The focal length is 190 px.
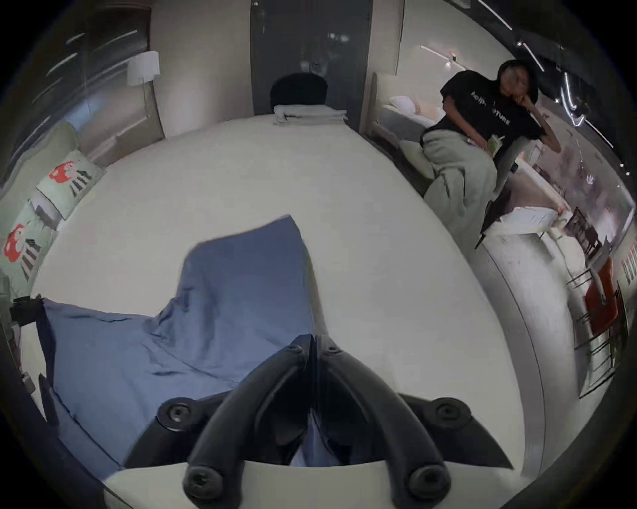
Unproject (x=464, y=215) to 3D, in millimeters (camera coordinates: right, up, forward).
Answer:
(448, 123, 456)

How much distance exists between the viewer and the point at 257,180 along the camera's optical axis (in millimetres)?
340

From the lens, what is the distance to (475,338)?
6.57 inches

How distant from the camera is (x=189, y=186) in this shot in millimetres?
334

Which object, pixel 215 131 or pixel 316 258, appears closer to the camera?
pixel 316 258

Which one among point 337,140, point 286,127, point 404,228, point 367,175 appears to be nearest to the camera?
point 404,228

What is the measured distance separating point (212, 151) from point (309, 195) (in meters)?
0.415

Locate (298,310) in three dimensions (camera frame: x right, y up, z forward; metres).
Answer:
(-0.020, -0.055, 0.181)

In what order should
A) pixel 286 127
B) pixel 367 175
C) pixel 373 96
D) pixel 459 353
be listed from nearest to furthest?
pixel 459 353 < pixel 367 175 < pixel 286 127 < pixel 373 96

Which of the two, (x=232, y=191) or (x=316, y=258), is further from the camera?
(x=232, y=191)

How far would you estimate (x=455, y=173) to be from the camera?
434 millimetres

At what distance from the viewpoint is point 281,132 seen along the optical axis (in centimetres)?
56.7

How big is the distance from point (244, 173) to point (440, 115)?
2.709m

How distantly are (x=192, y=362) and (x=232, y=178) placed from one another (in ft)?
1.117

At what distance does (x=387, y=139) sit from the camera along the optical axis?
185.8 centimetres

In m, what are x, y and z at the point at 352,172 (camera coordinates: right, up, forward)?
(0.073, 0.179, 0.377)

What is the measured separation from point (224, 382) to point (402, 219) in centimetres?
32.8

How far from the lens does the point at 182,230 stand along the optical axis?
251mm

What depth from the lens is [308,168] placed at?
379 mm

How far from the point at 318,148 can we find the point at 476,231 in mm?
563

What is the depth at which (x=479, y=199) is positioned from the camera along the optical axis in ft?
1.328

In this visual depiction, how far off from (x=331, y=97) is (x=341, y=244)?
2.701m

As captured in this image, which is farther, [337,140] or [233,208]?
[337,140]
